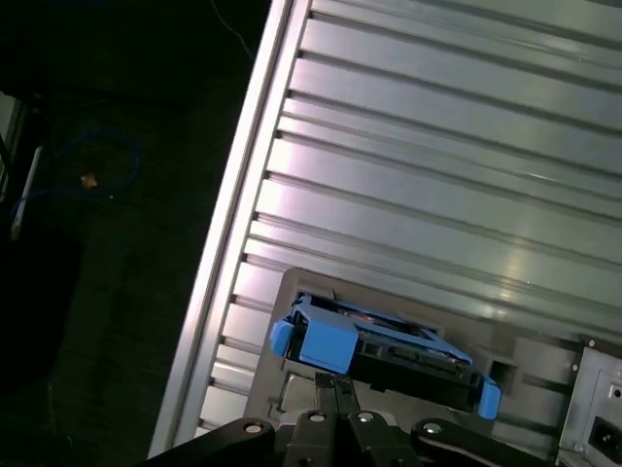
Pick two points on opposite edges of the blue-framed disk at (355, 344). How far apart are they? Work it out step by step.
Physical span ≈ 11.4 cm
Edge pixels: (277, 321), (498, 387)
Span in pixels = √((498 − 277)² + (387 − 321)²) = 231 px
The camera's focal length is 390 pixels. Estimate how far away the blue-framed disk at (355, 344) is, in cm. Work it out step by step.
Distance from the camera = focal length × physical span / span in pixels = 390 × 11.4 / 231 = 19.2 cm
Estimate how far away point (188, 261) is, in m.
1.164
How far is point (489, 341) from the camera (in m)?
0.343
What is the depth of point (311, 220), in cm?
35.6
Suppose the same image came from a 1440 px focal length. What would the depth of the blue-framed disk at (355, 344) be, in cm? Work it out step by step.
Distance from the camera = focal length × physical span / span in pixels = 1440 × 11.4 / 231 = 71.1 cm
